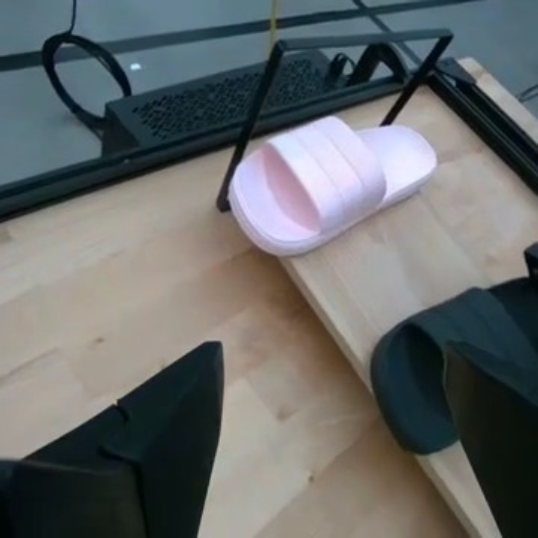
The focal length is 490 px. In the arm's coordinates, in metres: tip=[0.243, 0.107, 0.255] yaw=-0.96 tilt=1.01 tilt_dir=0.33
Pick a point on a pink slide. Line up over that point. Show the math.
Pink slide: at (328, 172)
Where the gripper would land: (144, 517)
Gap right in the picture: about 0.085 m
Gap up in the picture: about 0.237 m
Picture right, in the arm's axes = (cos(yaw), sin(yaw)) = (cos(-0.96), sin(-0.96)) = (0.574, -0.819)
Picture up, in the arm's axes = (-sin(yaw), cos(yaw)) = (0.819, 0.574)
Move = gap right * picture right + gap up * picture up = 0.085 * (0.574, -0.819) + 0.237 * (0.819, 0.574) = (0.243, 0.066) m
Target = tip + move = (0.243, 0.107) + (0.243, 0.066) = (0.486, 0.173) m
Distance to move = sqrt(0.243^2 + 0.066^2) = 0.252 m
Lined up before the move (within 0.02 m)? 0.252 >= 0.02, so no
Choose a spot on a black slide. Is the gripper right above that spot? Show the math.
Black slide: at (471, 320)
Where the gripper would land: (144, 517)
Gap right in the picture: about 0.208 m
Gap up in the picture: about 0.135 m
Picture right, in the arm's axes = (cos(yaw), sin(yaw)) = (cos(-0.96), sin(-0.96)) = (0.574, -0.819)
Picture up, in the arm's axes = (-sin(yaw), cos(yaw)) = (0.819, 0.574)
Move = gap right * picture right + gap up * picture up = 0.208 * (0.574, -0.819) + 0.135 * (0.819, 0.574) = (0.230, -0.093) m
Target = tip + move = (0.243, 0.107) + (0.230, -0.093) = (0.473, 0.014) m
Distance to move = sqrt(0.230^2 + (-0.093)^2) = 0.248 m
Lined up (within 0.02 m)? 0.248 >= 0.02, so no
